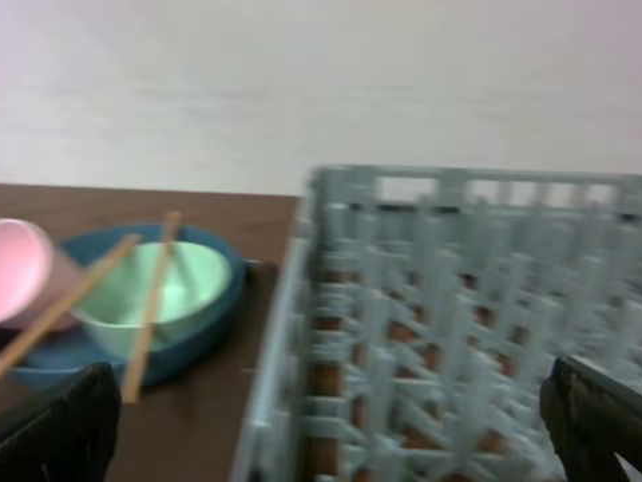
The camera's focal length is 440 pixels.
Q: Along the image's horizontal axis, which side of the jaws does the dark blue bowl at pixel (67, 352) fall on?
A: Left.
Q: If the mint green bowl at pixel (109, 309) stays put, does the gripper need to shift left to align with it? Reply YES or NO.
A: YES.
